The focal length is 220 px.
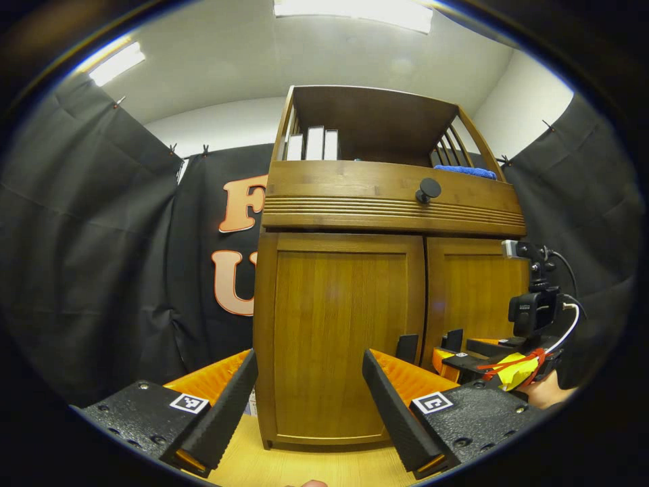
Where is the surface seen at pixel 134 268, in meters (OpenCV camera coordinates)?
(-0.800, 0.121, 0.652)

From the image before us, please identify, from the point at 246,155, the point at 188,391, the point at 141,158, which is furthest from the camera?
the point at 246,155

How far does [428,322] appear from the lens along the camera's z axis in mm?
313

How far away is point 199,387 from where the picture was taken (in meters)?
0.075

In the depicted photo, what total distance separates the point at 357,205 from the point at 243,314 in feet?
2.572

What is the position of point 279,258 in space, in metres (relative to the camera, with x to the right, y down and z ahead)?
(-0.070, 0.026, 0.329)

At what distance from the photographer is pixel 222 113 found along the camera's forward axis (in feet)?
6.270

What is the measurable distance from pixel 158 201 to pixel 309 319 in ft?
3.296

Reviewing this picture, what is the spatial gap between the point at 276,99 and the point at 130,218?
2.229 metres

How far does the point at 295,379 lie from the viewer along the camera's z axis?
0.295 metres

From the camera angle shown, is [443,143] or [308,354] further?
[443,143]

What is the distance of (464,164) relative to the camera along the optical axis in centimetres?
56.5

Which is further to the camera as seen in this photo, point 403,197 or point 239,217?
point 239,217

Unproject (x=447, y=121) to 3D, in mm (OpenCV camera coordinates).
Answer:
(454, -497, 569)

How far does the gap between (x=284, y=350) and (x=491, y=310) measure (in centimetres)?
39.5

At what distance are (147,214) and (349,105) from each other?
0.985 metres

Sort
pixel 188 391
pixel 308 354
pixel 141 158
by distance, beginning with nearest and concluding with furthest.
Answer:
pixel 188 391, pixel 308 354, pixel 141 158

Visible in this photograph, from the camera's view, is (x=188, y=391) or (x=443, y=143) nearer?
(x=188, y=391)

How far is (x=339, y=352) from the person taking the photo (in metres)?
0.305

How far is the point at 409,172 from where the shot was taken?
356mm

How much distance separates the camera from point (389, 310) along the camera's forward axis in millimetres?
318

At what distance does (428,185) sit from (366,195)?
0.353 feet

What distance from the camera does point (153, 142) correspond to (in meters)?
0.685
